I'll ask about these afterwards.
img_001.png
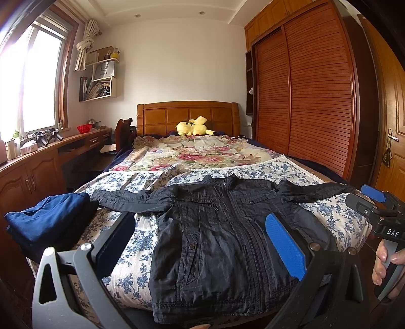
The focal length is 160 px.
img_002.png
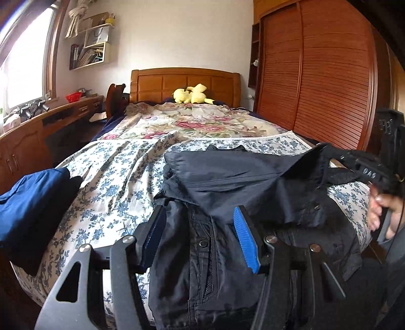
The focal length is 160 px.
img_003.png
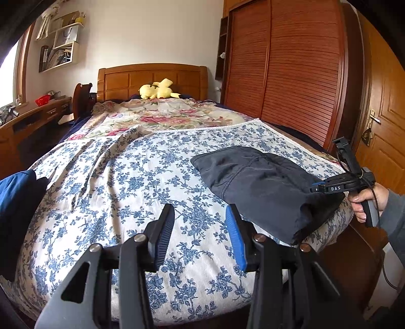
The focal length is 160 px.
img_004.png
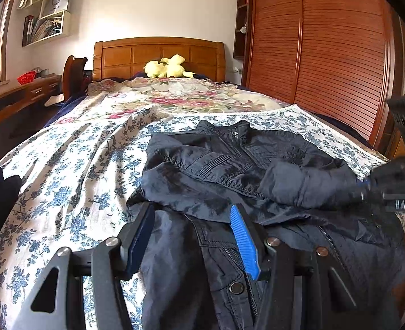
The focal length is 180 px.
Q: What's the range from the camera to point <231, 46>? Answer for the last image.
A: It's roughly 1.79 meters from the lens.
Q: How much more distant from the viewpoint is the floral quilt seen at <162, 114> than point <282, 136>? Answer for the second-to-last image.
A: Looks like 0.46 meters.
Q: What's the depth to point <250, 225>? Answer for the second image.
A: Roughly 0.09 meters.
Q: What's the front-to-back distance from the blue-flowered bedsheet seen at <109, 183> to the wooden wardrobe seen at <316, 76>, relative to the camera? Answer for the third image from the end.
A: Estimated 0.33 meters.
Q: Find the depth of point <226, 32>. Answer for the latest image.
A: About 1.67 meters from the camera.
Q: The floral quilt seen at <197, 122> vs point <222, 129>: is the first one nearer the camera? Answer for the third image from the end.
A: no
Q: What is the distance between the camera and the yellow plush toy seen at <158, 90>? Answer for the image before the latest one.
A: 1.60 meters.
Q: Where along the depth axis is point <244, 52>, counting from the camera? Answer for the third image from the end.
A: The depth is 1.72 meters.
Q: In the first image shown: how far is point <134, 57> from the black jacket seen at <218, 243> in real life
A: Straight line: 2.50 meters.
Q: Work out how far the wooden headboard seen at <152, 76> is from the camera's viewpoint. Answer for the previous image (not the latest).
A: Roughly 1.63 meters from the viewpoint.
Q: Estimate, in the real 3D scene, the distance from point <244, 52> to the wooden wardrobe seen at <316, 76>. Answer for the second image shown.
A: Roughly 1.37 meters in a straight line.
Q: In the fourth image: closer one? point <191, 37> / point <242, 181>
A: Point <242, 181> is nearer.
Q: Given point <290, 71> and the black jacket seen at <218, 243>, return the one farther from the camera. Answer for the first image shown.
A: Point <290, 71> is more distant.
